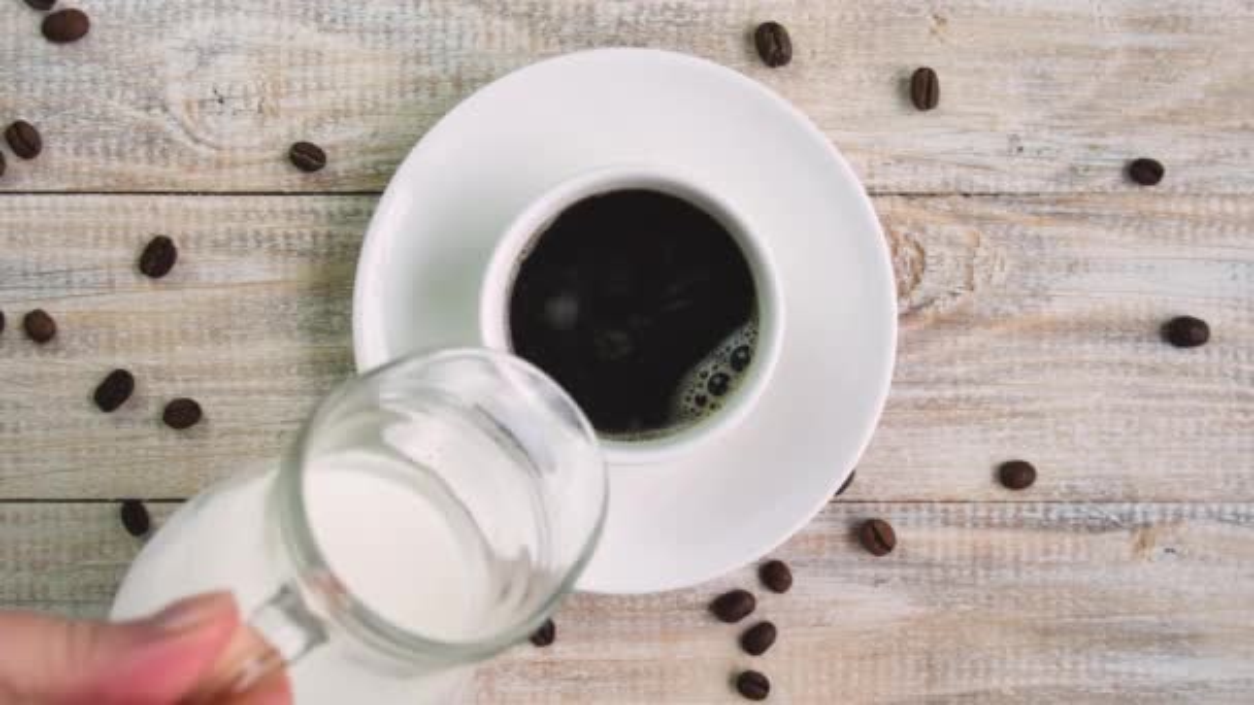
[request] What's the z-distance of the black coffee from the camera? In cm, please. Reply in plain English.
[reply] It's about 60.3 cm away.
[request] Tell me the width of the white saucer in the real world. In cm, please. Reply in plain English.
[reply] I'd say 14.5 cm.
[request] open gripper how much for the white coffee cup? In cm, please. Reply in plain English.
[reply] My estimate is 7.8 cm.
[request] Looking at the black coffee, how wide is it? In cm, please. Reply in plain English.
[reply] My estimate is 6.8 cm.
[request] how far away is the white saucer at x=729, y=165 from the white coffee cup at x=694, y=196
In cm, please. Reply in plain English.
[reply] 2.7 cm
